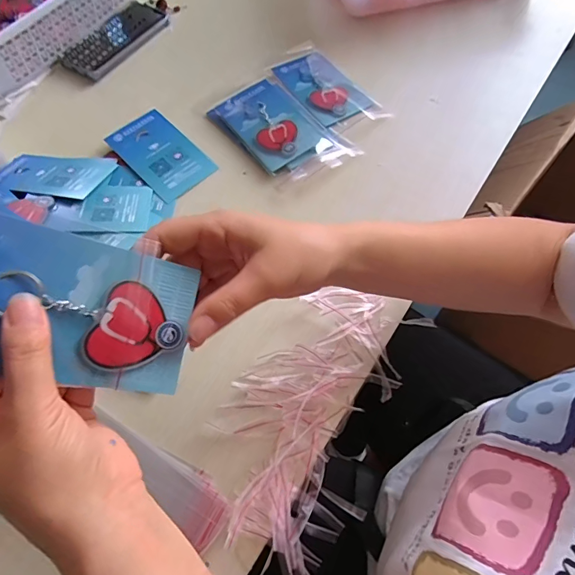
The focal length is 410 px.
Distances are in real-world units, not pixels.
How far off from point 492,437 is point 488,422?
0.021 meters

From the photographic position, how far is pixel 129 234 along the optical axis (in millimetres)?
440

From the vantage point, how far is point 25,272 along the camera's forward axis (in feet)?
0.701

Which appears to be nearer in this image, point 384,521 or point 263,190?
point 384,521

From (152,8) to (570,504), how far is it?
2.589 feet

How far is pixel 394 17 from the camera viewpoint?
0.627 meters

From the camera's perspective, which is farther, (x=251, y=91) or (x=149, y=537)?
(x=251, y=91)

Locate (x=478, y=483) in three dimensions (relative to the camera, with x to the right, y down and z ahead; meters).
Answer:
(0.116, 0.118, 0.250)

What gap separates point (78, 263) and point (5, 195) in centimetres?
31.2

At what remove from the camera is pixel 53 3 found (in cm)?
54.9

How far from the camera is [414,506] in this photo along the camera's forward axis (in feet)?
1.108

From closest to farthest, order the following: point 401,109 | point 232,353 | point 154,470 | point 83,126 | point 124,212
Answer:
point 154,470 < point 232,353 < point 124,212 < point 401,109 < point 83,126

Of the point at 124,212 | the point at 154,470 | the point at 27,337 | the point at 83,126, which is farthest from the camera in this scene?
the point at 83,126

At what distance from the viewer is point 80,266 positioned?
231 mm

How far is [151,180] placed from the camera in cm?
49.3

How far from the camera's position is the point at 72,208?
450 millimetres

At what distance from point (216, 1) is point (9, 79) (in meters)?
0.319

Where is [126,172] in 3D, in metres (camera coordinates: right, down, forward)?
(-0.195, -0.140, 0.501)

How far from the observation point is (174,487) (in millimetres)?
345

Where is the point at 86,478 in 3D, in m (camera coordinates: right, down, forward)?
(-0.093, 0.088, 0.192)

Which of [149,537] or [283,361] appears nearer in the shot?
[149,537]

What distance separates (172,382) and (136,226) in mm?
248

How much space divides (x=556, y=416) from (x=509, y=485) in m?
0.048
